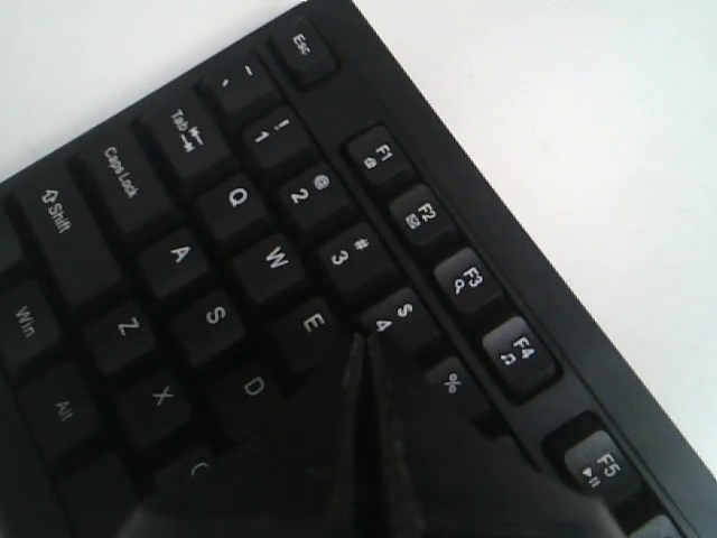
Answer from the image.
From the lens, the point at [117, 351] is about 13 cm away.
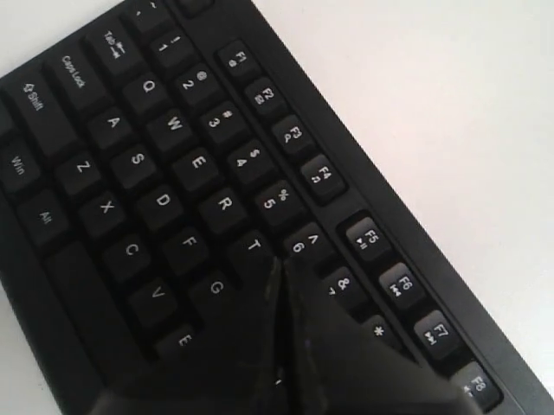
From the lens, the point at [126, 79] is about 17 cm away.
